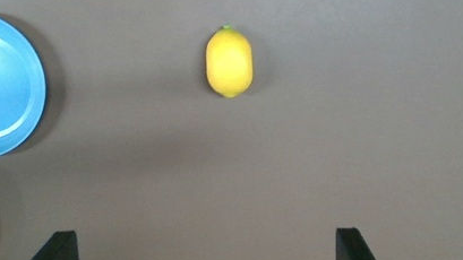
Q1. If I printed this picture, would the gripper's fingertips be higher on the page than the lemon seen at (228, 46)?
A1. no

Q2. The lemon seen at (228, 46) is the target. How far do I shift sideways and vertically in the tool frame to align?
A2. right: 3 millimetres and up: 52 millimetres

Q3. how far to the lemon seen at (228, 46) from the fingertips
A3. 390 millimetres

